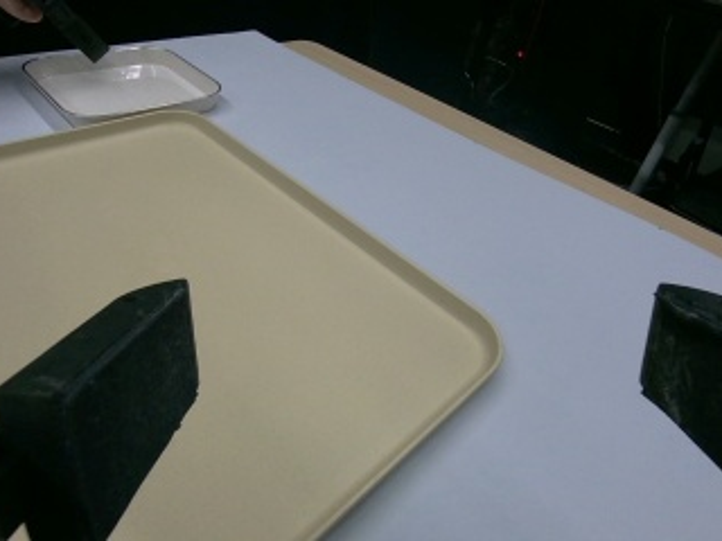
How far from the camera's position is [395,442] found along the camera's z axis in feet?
0.78

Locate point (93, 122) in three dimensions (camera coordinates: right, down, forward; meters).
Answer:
(-0.231, -0.128, 0.427)

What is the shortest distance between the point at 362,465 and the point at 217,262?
0.537 feet

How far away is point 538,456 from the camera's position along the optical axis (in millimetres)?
242

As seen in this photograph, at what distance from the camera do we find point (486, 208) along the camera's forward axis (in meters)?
0.41

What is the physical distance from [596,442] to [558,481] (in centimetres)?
3.5

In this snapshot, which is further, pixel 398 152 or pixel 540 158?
pixel 540 158

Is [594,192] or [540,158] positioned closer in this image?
[594,192]

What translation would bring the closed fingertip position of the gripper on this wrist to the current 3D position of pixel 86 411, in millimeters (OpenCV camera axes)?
(-46, 9, -51)

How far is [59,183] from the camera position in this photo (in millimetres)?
365

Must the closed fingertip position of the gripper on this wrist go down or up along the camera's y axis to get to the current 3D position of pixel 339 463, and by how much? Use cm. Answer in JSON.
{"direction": "down", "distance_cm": 8.1}

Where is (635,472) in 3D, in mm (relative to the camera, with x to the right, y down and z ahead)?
(137, 101, 240)

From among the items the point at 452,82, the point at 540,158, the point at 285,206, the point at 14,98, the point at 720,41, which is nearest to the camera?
the point at 285,206

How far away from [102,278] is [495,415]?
0.24 meters

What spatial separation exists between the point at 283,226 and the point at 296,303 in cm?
7.9

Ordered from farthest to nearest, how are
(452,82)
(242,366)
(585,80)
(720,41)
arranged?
(452,82) → (585,80) → (720,41) → (242,366)

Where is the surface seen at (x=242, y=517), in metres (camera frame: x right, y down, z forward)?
(-0.049, 0.103, 0.204)

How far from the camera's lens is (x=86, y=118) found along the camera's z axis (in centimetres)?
42.5

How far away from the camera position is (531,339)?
0.993ft

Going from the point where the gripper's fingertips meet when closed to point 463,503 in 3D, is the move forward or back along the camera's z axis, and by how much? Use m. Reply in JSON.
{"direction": "forward", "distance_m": 0.107}

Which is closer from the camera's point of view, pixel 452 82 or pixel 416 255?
pixel 416 255

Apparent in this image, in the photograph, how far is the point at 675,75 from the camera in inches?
56.97

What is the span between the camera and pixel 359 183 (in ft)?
1.38

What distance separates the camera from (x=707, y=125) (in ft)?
3.21

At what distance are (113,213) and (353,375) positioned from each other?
212mm

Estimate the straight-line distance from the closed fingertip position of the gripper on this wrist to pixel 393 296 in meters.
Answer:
0.20

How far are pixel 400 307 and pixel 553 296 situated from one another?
0.370 feet
